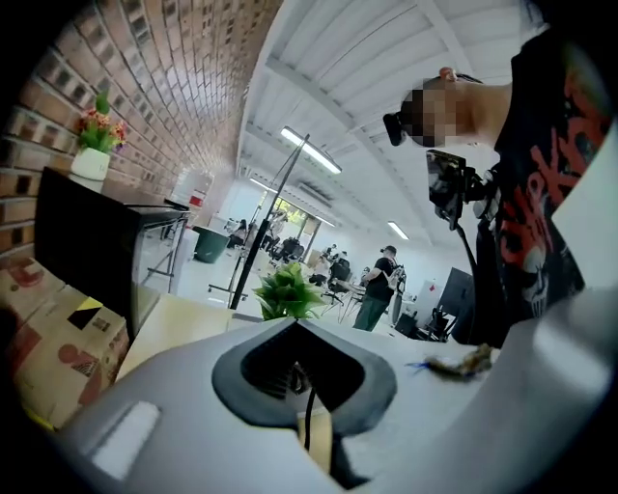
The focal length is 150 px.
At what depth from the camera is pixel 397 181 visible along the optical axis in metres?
2.328

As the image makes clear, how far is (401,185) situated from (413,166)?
20.01 inches

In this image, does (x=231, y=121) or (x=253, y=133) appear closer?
(x=231, y=121)

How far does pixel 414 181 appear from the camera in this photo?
2260 mm

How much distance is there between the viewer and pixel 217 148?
1535 millimetres

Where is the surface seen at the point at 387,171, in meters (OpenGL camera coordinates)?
(1.313, 1.256, -2.154)

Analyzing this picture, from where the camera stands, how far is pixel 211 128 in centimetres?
103.7

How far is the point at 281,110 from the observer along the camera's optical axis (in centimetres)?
189.2

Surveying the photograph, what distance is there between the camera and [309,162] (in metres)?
3.303

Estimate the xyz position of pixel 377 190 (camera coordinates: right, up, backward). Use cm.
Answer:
(159.6, 130.6, -319.4)

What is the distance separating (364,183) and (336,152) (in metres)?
1.061

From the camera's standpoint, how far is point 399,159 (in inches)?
77.21

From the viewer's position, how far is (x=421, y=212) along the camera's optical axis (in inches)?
119.17

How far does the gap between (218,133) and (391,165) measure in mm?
2637

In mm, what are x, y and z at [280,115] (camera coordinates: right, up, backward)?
(-520, 2266, -2016)

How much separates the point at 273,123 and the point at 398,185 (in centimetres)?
265.3

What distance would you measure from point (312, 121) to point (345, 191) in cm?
225.6

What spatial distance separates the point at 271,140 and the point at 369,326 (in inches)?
160.10

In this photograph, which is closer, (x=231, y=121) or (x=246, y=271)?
(x=246, y=271)

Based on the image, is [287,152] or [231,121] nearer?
[231,121]

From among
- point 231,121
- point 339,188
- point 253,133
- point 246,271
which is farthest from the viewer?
point 339,188

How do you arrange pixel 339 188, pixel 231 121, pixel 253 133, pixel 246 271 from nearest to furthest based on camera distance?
1. pixel 246 271
2. pixel 231 121
3. pixel 253 133
4. pixel 339 188

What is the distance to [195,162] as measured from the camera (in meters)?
1.133
